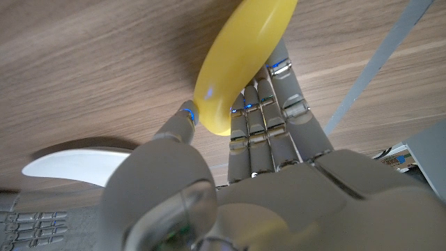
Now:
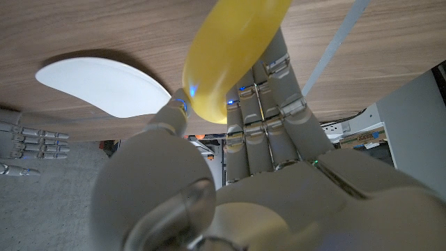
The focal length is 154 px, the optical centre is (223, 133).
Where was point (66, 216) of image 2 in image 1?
out of view
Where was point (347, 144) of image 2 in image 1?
hidden
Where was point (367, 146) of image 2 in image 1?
hidden
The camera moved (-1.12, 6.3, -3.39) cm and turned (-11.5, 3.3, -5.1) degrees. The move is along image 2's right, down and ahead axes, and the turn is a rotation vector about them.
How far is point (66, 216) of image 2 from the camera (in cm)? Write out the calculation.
In image 1: out of view, so can't triangulate
Estimated depth ~ 93.4 cm
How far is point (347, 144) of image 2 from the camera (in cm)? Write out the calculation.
In image 1: hidden, so can't triangulate
Estimated depth ~ 160.1 cm
